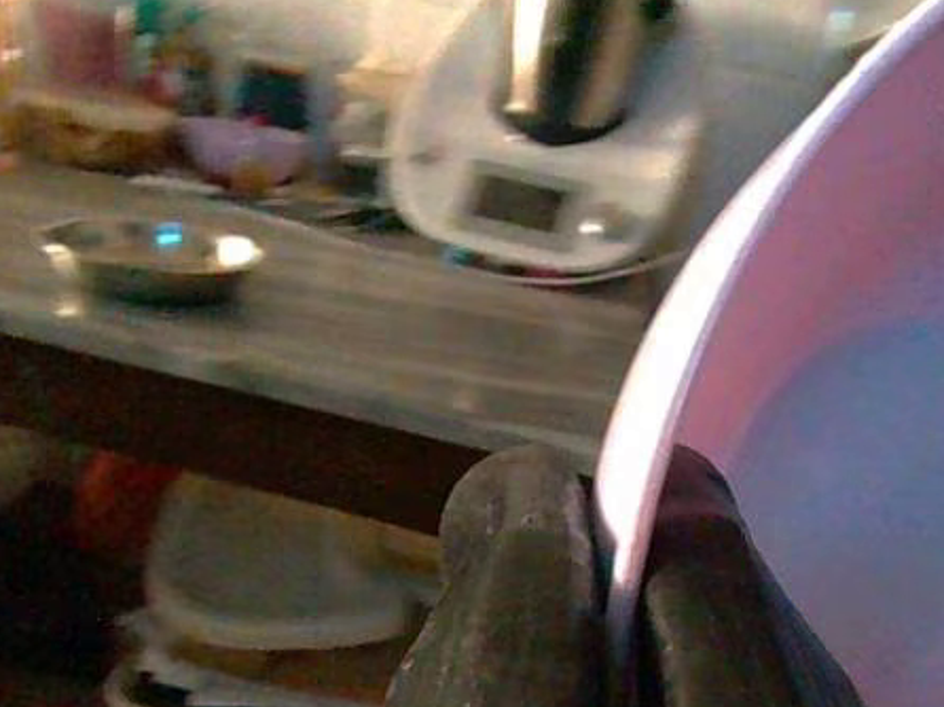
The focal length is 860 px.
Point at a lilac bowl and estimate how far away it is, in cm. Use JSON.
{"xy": [221, 144], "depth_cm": 93.7}
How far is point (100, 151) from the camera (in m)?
0.891
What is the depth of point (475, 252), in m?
0.821
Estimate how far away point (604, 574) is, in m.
0.072
